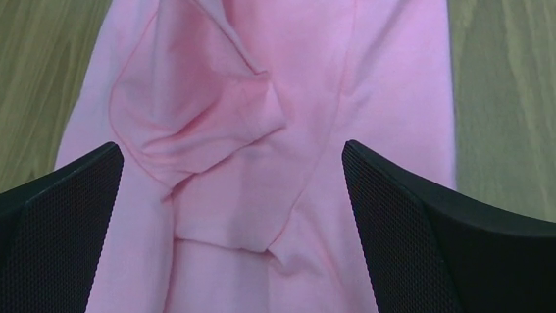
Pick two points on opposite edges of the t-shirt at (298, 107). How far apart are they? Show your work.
Real size ≈ 23.0 cm
Opposite edges: (75, 107), (452, 108)
Size in the image = √((452 − 75)² + (108 − 107)²) = 377 px
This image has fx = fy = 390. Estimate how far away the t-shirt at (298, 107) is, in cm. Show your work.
Depth = focal length × real size / size in the image = 390 × 23.0 / 377 = 23.8 cm
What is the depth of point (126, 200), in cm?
23.3
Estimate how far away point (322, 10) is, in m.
0.244
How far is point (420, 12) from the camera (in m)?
0.228
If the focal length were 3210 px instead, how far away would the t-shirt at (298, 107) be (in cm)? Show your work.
Depth = focal length × real size / size in the image = 3210 × 23.0 / 377 = 195.8 cm
